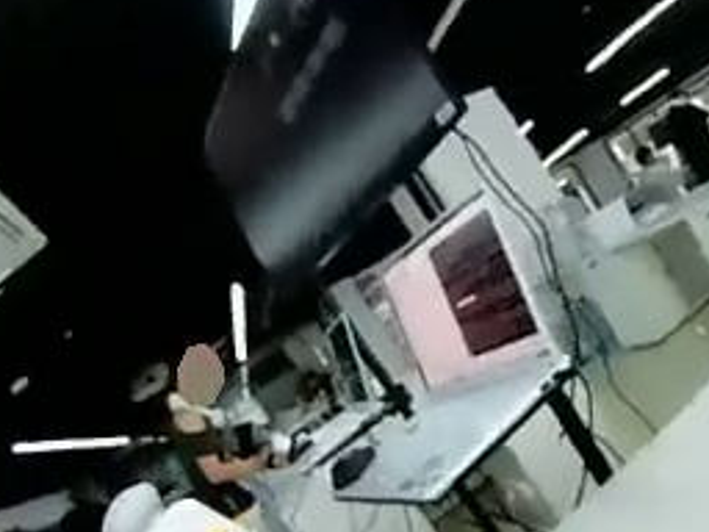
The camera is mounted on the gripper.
[request] Pick the nearer of the surface at x=638, y=200 and the surface at x=330, y=148. Tell me briefly.
[reply] It looks like the surface at x=330, y=148 is nearer.
[request] Looking at this photo, what's the depth of the surface at x=671, y=336? Tell me briefly.
[reply] 330.7 cm or so.
[request] Do you think the surface at x=463, y=375 or the surface at x=666, y=386 is closer to the camera? Tell me briefly.
[reply] It's the surface at x=463, y=375.
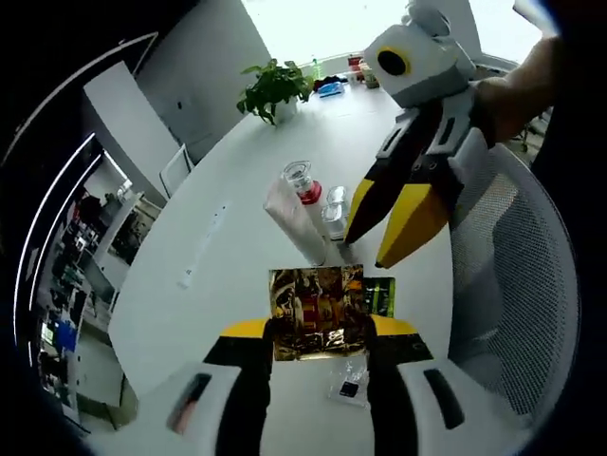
[request] Pick the nearer of the gold foil sachet at x=318, y=312 and the surface at x=442, y=293. Tell me briefly.
[reply] It looks like the gold foil sachet at x=318, y=312 is nearer.
[request] Looking at this photo, what's the depth of the surface at x=192, y=118? Tell me briefly.
[reply] 244.1 cm or so.
[request] Do you think the green packet at x=381, y=295 or the surface at x=378, y=101 is closer to the camera? Tell me briefly.
[reply] It's the green packet at x=381, y=295.
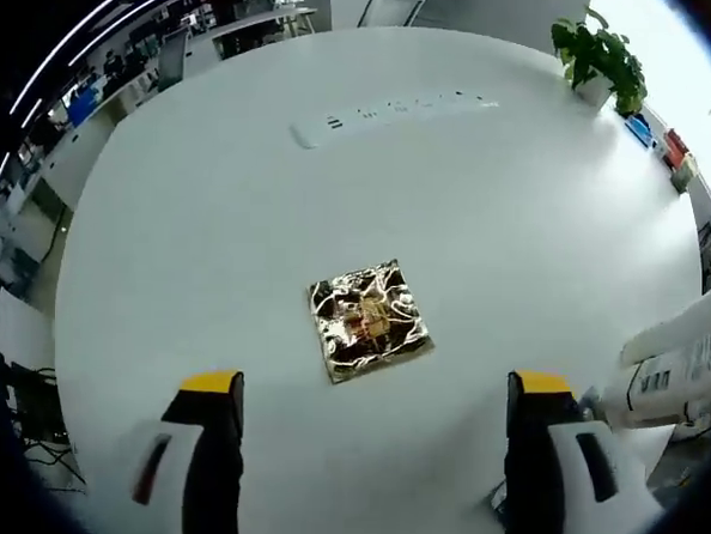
[request] Pick the nearer of the surface at x=304, y=457 and the surface at x=216, y=305. Tell me briefly.
[reply] It looks like the surface at x=304, y=457 is nearer.
[request] Looking at this photo, what's the depth of the crinkled gold foil packet at x=368, y=321? Tell me briefly.
[reply] 15.6 cm or so.
[request] Do you think the surface at x=444, y=193 or the white power strip at x=386, y=113 is closer to the camera? Tell me briefly.
[reply] It's the surface at x=444, y=193.
